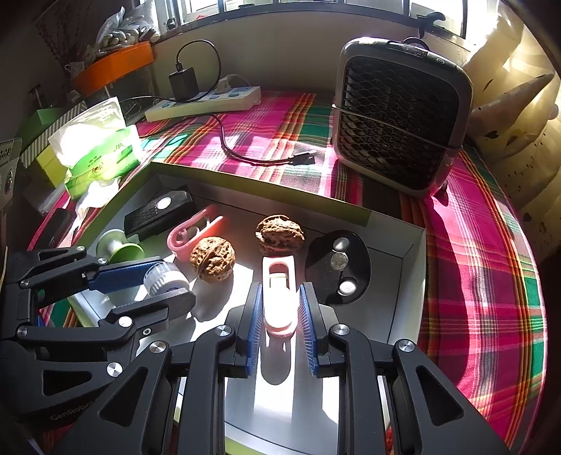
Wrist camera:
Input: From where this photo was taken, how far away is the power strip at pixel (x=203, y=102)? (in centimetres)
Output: About 31.7 centimetres.
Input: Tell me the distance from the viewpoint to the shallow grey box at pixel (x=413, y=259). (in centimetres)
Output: About 11.3 centimetres.
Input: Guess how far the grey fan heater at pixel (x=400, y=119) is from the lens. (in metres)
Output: About 0.127 metres.
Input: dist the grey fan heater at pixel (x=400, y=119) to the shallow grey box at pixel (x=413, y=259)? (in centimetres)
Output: About 10.3 centimetres.
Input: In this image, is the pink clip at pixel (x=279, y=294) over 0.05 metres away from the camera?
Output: Yep.
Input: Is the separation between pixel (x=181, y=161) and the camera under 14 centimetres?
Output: Nope.
